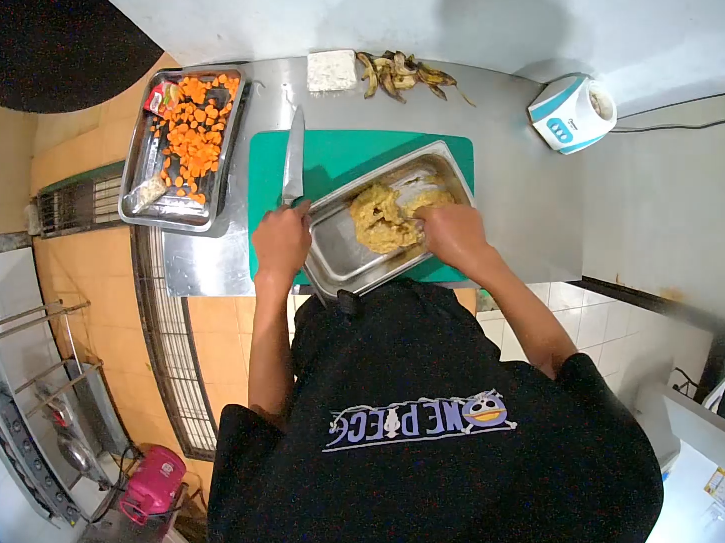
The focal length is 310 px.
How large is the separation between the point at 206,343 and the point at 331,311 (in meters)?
1.168

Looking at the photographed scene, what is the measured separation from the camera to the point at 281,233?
1.401 ft

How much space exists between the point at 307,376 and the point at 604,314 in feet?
6.213

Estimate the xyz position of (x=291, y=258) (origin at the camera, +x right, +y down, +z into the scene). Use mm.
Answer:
(-99, -18, 420)

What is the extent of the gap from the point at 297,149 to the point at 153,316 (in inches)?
53.20

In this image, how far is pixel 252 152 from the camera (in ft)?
1.749

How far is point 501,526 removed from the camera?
28.6 cm

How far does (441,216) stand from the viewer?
438 millimetres

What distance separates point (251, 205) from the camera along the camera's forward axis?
0.552 metres

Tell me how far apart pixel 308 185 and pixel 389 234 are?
18.1 cm

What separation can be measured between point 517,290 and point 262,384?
1.235 feet

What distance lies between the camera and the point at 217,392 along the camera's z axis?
1.353m

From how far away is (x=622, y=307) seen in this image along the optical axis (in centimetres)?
146.1

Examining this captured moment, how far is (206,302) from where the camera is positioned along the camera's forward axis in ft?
4.307

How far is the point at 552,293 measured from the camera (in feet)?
4.786

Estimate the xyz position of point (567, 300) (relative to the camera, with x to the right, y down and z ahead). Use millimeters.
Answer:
(1166, 175, 1463)

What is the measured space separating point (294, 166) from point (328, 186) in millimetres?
77

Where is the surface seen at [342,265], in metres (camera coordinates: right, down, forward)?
(-0.038, -0.012, 0.588)
